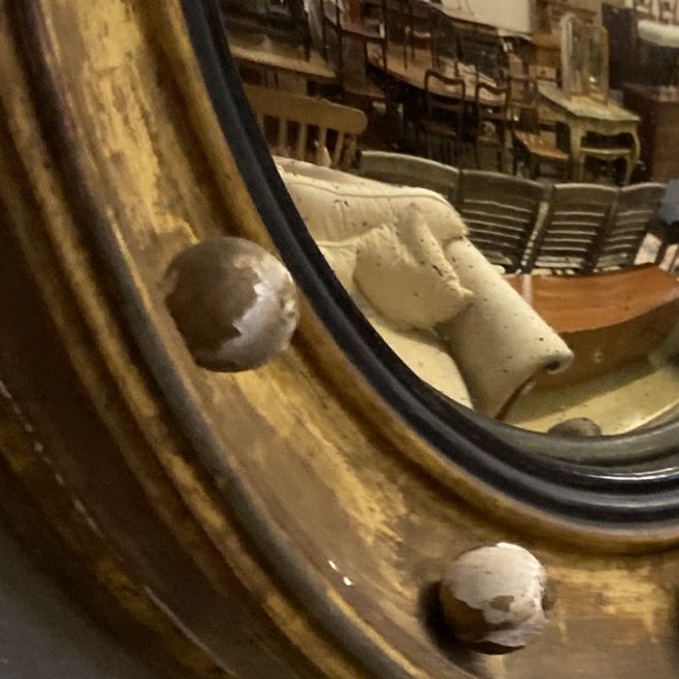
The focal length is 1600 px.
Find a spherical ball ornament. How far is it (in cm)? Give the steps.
Pixel: (231, 303)
Endpoints: (188, 249), (272, 357)
Span in pixels = √((272 − 188)² + (357 − 249)²) = 137 px
Actual span ≈ 3.5 cm
Depth = focal length × actual span / span in pixels = 1600 × 3.5 / 137 = 40.9 cm
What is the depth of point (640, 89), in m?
0.570
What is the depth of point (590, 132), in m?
0.557
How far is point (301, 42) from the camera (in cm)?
47.3
